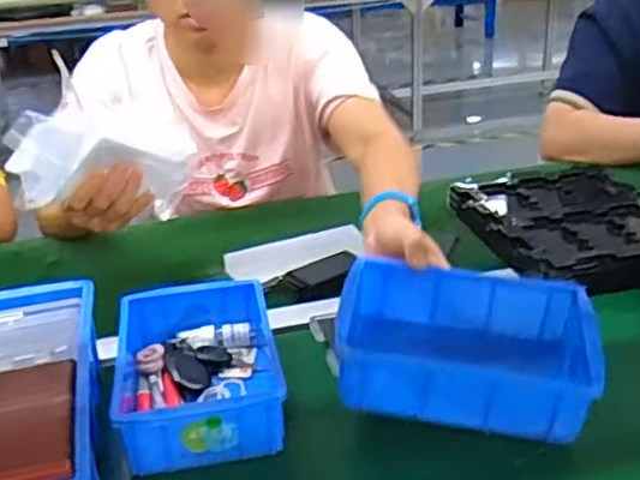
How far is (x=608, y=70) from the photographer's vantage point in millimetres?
1309

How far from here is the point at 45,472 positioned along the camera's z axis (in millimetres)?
512

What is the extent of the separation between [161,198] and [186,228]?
0.225m

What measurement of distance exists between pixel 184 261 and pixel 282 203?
22.7cm

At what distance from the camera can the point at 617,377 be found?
75.4cm

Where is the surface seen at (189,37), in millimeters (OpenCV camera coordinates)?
(-180, -278, 1043)

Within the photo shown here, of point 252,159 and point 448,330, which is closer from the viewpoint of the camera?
point 448,330

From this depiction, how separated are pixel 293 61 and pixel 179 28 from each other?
0.168m

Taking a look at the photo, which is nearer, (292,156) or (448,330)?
(448,330)

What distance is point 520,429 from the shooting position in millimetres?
588

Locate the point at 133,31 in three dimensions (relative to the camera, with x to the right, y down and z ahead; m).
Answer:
(-0.283, -0.317, 1.152)

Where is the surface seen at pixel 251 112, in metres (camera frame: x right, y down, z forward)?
(-0.102, -0.191, 1.134)

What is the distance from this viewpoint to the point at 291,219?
106.5 cm

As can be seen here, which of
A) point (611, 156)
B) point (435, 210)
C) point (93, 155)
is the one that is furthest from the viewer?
point (611, 156)

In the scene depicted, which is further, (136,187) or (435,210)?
(435,210)

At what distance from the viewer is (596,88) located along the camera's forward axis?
1.334 m

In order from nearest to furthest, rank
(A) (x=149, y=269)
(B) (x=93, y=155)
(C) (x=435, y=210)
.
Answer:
1. (B) (x=93, y=155)
2. (A) (x=149, y=269)
3. (C) (x=435, y=210)

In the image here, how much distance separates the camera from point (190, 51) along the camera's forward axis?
1.100 metres

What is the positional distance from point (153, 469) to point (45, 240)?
0.520m

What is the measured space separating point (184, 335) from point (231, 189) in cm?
43.6

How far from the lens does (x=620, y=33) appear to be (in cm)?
127.9

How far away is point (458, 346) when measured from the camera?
2.286ft

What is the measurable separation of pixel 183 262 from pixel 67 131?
0.268m
